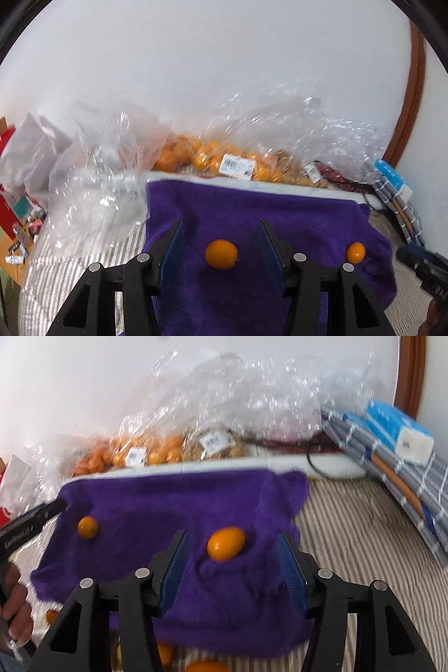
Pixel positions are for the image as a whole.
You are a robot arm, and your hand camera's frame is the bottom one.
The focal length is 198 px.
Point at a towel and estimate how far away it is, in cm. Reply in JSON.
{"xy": [165, 498], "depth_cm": 27.9}
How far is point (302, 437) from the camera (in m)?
0.285
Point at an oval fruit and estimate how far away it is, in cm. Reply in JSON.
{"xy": [226, 544], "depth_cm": 18.9}
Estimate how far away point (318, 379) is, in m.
0.300
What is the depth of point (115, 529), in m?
0.245
